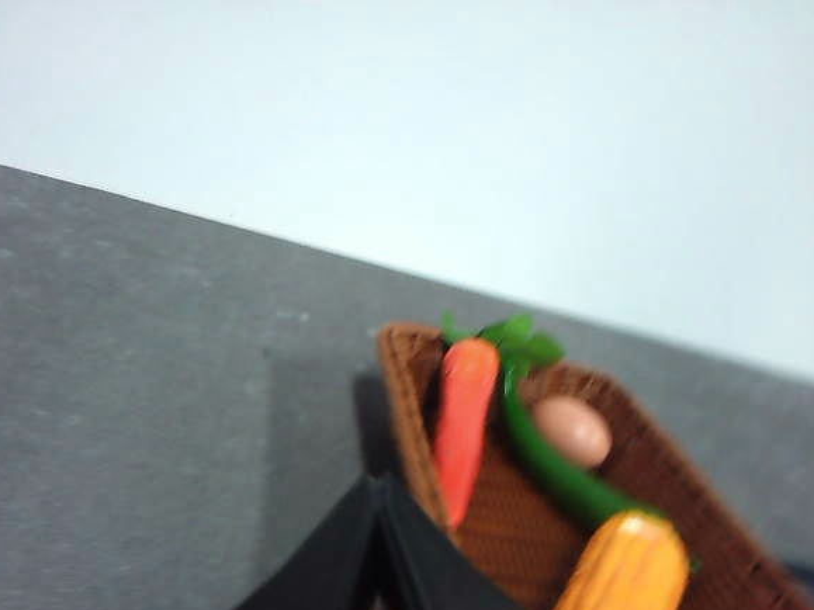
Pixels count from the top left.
Based on the hand-eye camera, up or down to aim at the orange-yellow corn?
It's down.

To get my fingers lined up with the pinkish egg, which way and how far do I move sideways (cm)?
About 13.3 centimeters right, I think.

Must the end effector translate rightward to align with the red-orange carrot? (yes/no)
Yes

How big is the sideways gap from the hand to the orange-yellow corn, and which way (cm)?
I'd say 10.7 centimeters right.

Distance from the jaw tips to the red-orange carrot along the approach axis (cm)?
Estimated 24.1 centimeters.

How far forward along the gripper's axis does the orange-yellow corn sit relative to the gripper's fingertips (cm)?
That'd be 12.4 centimeters.

What distance is the green vegetable from the robot's fingertips (cm)?
30.9 centimeters, roughly.

How far is it, along the gripper's heading, from the fingertips to the pinkish egg (cm)?
Looks like 28.5 centimeters.

